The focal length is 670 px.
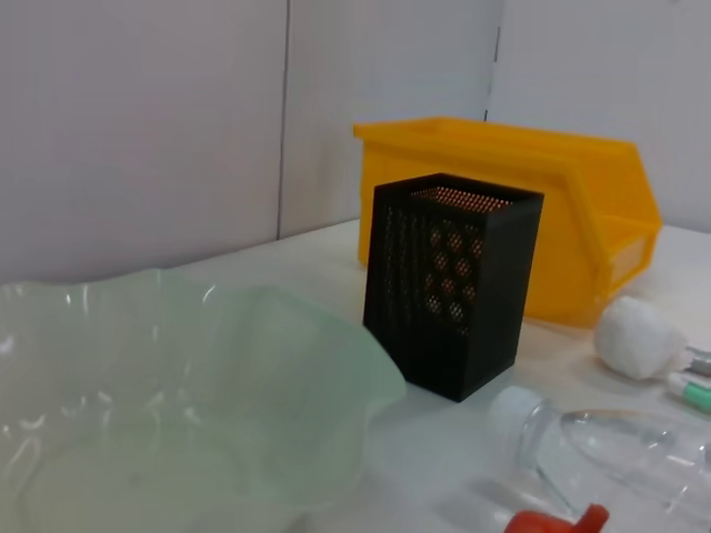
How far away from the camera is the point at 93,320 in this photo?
346mm

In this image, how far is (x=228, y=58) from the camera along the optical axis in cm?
53.7

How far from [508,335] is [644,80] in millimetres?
555

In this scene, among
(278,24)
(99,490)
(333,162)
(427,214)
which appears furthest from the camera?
(333,162)

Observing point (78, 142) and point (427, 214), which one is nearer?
point (427, 214)

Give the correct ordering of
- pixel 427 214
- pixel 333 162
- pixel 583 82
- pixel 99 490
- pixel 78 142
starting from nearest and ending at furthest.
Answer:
pixel 99 490 < pixel 427 214 < pixel 78 142 < pixel 333 162 < pixel 583 82

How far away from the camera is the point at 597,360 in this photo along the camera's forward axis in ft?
1.453

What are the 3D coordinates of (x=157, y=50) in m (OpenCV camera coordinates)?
(-0.135, -0.156, 0.484)

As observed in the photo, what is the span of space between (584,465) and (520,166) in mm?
235

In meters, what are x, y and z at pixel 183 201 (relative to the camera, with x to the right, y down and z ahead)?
(-0.131, -0.054, 0.541)

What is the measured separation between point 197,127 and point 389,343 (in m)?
0.250

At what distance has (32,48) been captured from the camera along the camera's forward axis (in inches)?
16.36

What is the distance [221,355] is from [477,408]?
0.141 metres

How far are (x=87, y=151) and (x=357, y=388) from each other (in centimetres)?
27.9

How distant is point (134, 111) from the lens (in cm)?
48.4

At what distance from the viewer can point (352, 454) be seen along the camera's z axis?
0.273m

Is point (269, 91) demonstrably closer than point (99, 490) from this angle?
No

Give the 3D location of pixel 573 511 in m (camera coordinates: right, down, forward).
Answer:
(0.094, 0.101, 0.285)

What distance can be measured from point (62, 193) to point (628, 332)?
1.222ft

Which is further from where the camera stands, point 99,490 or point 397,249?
point 397,249

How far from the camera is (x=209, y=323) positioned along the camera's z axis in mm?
363

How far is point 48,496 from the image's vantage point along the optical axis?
277mm

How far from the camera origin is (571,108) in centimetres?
87.0
